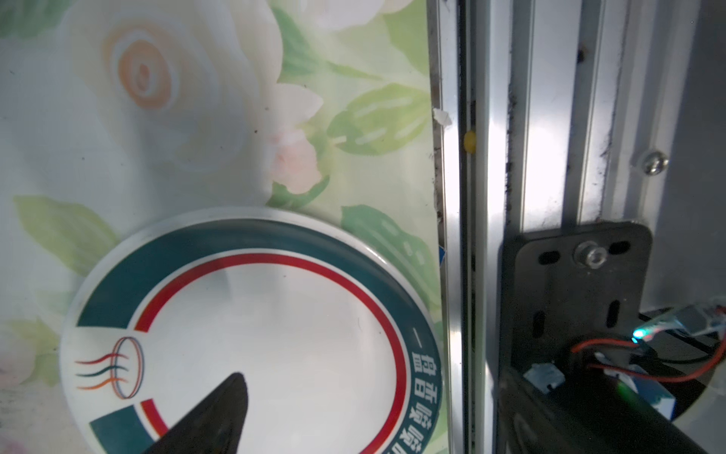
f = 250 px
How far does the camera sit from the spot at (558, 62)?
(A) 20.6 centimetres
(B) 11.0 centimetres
B
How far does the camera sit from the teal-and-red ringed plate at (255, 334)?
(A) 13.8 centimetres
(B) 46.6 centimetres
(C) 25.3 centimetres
A
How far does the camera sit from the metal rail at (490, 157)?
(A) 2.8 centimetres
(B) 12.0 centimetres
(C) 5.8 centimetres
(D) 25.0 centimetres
B
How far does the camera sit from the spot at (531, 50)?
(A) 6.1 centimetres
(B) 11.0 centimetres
B
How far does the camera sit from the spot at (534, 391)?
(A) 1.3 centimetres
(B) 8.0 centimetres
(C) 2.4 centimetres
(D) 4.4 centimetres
B
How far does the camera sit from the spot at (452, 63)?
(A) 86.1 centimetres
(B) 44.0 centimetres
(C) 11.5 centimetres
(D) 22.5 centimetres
C
